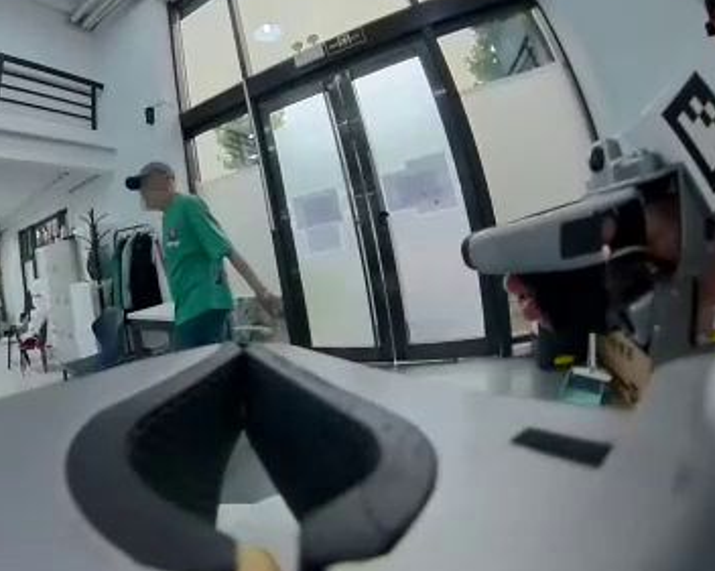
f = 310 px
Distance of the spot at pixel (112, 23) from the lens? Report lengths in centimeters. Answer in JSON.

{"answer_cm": 222.8}

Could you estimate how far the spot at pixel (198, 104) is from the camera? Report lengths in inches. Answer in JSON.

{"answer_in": 99.0}

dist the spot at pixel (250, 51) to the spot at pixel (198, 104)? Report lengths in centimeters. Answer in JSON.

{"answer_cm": 82.0}

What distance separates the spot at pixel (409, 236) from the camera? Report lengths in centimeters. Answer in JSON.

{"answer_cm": 247.3}

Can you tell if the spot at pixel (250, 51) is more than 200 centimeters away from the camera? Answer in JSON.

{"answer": true}

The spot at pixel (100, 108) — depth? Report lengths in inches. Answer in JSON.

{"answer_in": 101.2}

